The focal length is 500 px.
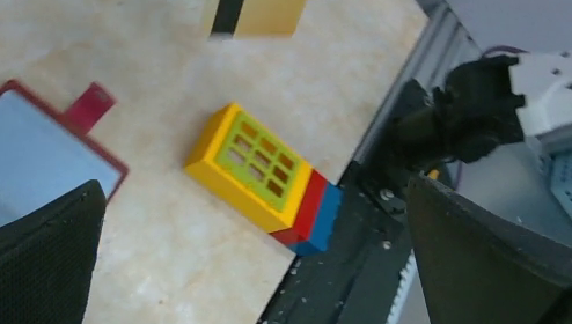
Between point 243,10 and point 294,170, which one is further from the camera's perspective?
point 294,170

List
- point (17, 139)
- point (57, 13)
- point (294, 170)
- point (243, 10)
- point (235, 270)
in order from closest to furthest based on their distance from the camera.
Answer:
1. point (243, 10)
2. point (17, 139)
3. point (57, 13)
4. point (235, 270)
5. point (294, 170)

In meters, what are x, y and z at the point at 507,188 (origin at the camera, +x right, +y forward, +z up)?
(0.316, 0.737, -0.036)

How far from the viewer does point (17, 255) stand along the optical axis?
9.2 cm

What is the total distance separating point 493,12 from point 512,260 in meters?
0.77

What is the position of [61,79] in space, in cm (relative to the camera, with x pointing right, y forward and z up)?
(-16.4, 35.3, 6.0)

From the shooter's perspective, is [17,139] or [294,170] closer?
[17,139]

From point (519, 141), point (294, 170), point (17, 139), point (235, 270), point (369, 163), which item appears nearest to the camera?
point (17, 139)

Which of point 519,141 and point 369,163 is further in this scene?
point 369,163

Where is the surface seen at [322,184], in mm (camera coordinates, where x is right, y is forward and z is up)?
(32, 457, -20)

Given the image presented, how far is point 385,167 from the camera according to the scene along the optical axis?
1.811 ft

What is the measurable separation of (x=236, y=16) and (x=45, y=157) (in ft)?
0.58

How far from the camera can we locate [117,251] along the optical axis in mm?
350

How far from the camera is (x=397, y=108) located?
0.61 m

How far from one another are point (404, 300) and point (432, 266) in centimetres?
42.1

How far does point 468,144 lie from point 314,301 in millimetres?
212

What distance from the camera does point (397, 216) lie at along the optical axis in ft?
1.81

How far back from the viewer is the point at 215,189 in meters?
0.41

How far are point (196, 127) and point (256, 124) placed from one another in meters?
0.05

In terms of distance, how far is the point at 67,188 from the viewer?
0.33 m

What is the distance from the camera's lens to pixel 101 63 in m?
0.38

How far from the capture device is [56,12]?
14.30 inches

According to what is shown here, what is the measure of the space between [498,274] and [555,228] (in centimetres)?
79.4
